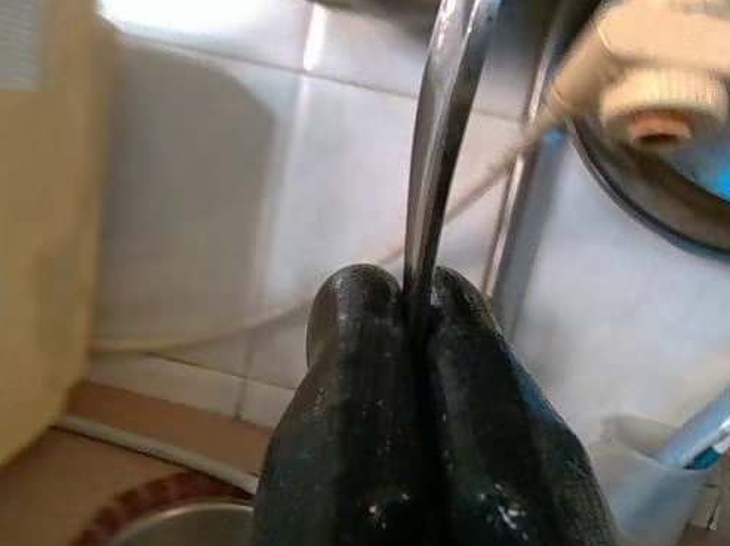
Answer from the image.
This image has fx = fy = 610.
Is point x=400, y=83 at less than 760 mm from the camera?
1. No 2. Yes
2
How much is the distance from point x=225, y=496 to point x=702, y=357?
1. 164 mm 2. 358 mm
2
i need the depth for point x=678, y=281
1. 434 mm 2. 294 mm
1
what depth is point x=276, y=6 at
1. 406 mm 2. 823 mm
1
